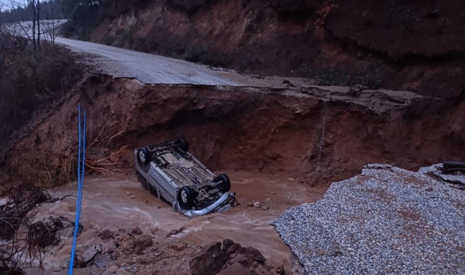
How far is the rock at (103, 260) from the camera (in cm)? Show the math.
Edge pixels: (93, 261), (112, 261)
Actual size ≈ 26.7 cm
Size in the image = 112 − 93 = 19 px
Focal length ≈ 410 px
Distance = focal length × actual size / size in the image = 410 × 26.7 / 19 = 576.2 cm
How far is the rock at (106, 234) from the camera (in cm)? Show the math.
Edge pixels: (97, 235), (114, 232)
Actual size ≈ 27.0 cm
Size in the image = √((114 − 97)² + (235 − 232)²) = 17 px
Distance = focal length × actual size / size in the image = 410 × 27.0 / 17 = 651.2 cm
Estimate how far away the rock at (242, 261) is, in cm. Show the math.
Edge pixels: (228, 262), (257, 264)
Actual size ≈ 34.0 cm
Size in the image = √((257 − 228)² + (264 − 262)²) = 29 px
Distance = focal length × actual size / size in the image = 410 × 34.0 / 29 = 480.7 cm
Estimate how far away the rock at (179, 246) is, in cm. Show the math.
Edge pixels: (170, 247), (187, 247)
Actual size ≈ 25.3 cm
Size in the image = 187 − 170 = 17 px
Distance = focal length × actual size / size in the image = 410 × 25.3 / 17 = 610.2 cm
